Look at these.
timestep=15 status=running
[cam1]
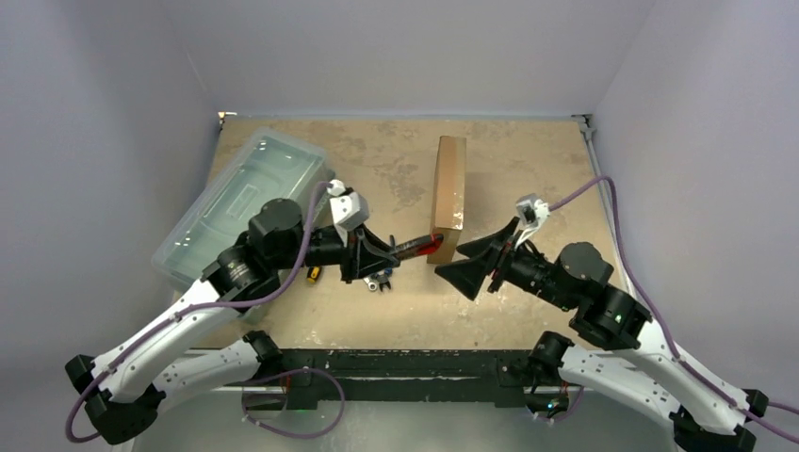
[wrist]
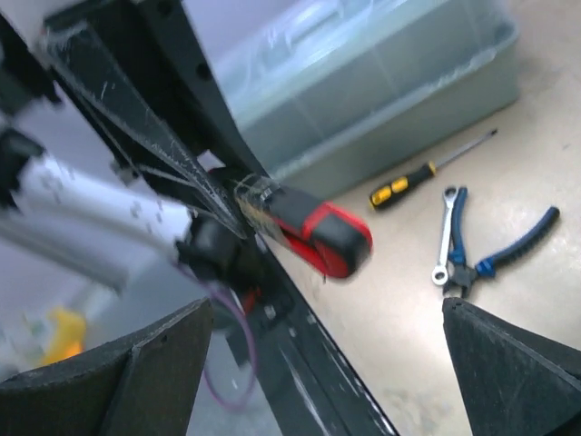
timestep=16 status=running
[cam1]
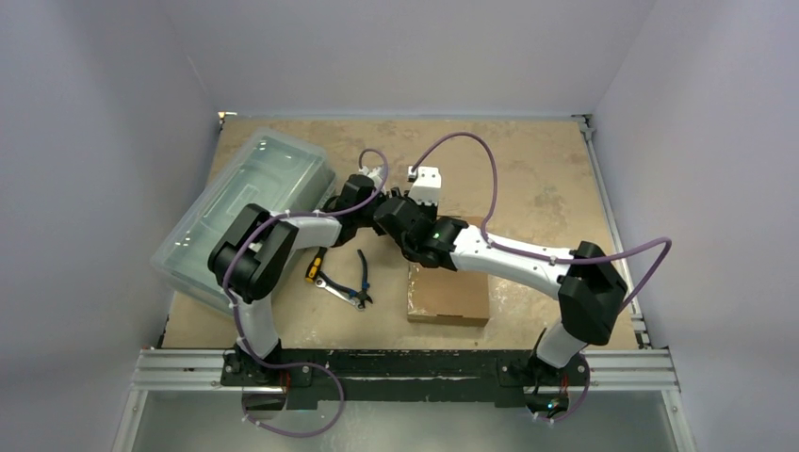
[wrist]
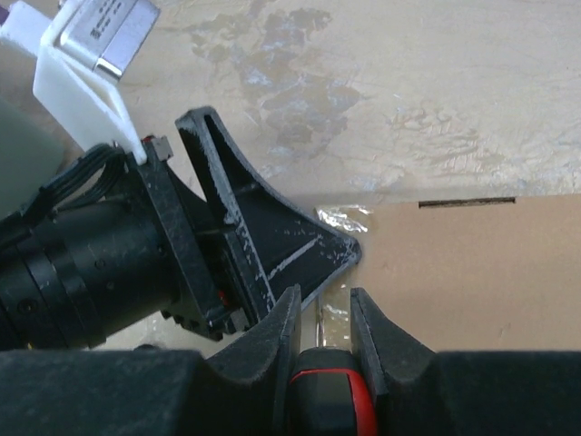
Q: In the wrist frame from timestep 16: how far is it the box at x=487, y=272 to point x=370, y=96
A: 17.8 cm.
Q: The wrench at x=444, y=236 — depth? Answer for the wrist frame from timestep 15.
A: 47.0 cm.
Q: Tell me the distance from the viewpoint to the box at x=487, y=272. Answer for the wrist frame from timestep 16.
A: 21.9 cm.
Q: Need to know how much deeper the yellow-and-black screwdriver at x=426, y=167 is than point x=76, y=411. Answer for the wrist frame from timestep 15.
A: 45.7 cm.
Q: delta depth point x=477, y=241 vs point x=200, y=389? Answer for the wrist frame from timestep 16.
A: 18.9 cm.
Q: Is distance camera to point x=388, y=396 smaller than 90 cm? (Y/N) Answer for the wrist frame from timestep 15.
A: Y.
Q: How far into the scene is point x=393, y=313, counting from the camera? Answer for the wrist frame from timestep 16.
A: 22.3 cm.
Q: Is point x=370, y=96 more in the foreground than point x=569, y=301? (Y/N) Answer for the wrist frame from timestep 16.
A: N.
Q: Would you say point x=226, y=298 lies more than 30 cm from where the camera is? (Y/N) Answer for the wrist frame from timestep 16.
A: N.
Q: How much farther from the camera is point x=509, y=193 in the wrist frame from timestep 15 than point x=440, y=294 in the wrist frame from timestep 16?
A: 23.3 cm.
